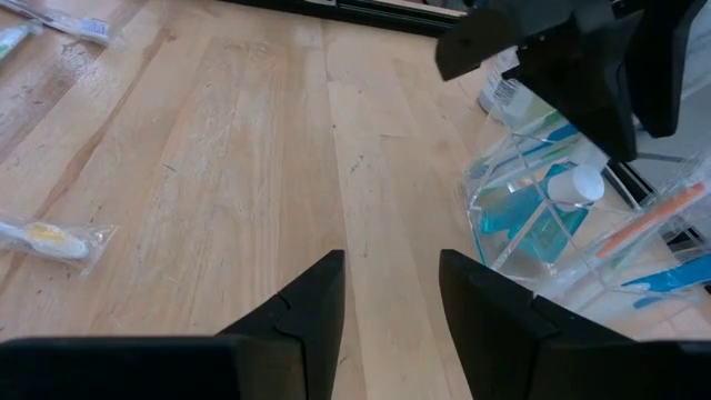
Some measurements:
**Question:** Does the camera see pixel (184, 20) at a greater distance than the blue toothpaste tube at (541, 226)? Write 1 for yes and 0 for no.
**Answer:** 1

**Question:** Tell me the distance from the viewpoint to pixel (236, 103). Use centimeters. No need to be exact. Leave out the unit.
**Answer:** 35

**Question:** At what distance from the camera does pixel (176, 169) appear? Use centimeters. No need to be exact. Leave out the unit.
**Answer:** 27

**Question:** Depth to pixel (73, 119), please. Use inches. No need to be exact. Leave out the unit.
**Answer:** 11

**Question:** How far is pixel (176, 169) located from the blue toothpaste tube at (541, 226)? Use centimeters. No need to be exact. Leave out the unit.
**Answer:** 26

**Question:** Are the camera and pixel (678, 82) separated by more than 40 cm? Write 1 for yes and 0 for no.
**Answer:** 0

